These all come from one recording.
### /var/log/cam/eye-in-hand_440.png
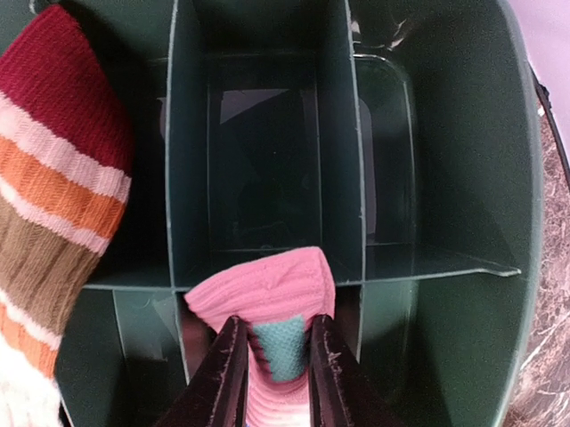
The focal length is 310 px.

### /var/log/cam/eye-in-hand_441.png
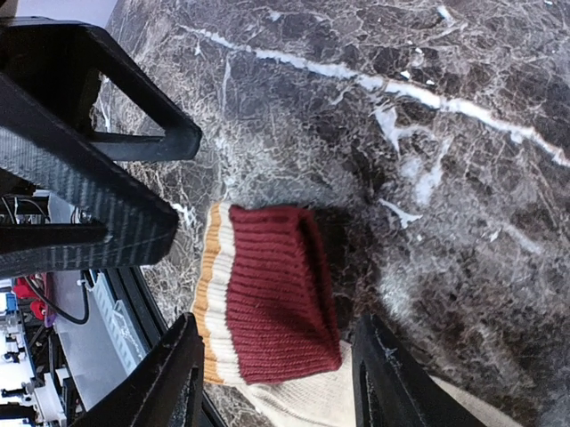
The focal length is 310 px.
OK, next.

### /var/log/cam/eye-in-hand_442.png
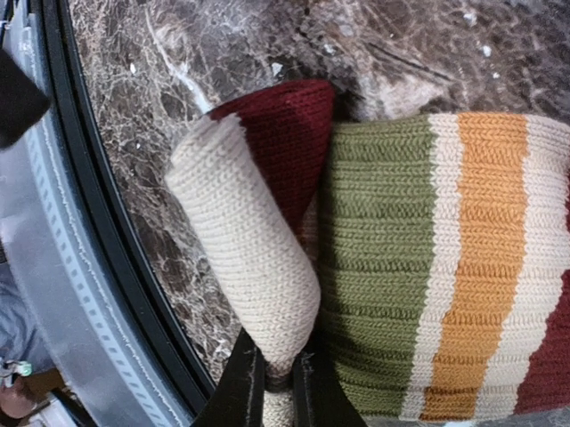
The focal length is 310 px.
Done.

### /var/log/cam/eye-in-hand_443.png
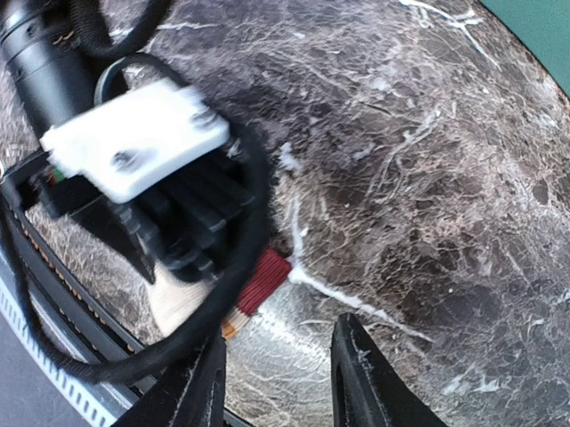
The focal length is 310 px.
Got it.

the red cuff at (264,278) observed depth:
6.8 in
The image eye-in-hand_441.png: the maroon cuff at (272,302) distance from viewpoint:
4.1 in
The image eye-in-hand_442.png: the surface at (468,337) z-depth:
2.4 in
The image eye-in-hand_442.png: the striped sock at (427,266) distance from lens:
2.5 in
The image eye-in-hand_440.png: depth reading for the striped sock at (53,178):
3.4 in
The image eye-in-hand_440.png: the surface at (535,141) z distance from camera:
3.0 in
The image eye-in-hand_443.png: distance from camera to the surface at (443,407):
6.0 in
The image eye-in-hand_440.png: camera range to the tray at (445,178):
5.1 in
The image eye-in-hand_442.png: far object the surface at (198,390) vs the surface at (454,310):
the surface at (198,390)
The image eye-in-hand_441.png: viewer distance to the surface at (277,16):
5.8 in
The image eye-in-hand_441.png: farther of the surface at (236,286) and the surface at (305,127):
the surface at (305,127)
